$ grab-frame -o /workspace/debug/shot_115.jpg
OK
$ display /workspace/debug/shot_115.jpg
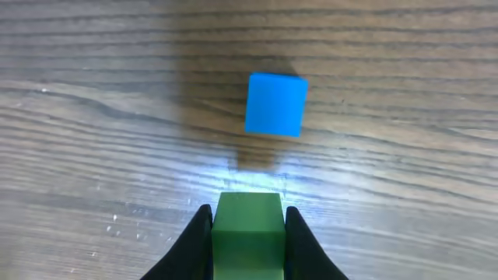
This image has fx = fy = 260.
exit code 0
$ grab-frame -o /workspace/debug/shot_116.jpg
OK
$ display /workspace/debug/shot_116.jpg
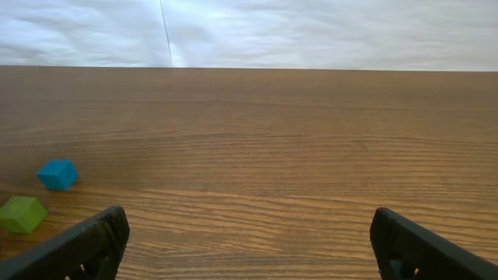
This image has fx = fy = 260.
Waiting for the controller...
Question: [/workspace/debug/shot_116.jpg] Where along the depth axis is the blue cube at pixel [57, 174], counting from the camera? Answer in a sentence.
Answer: I'd say 299 mm.

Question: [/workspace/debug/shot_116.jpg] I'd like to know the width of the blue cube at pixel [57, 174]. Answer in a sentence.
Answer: That'd be about 41 mm.

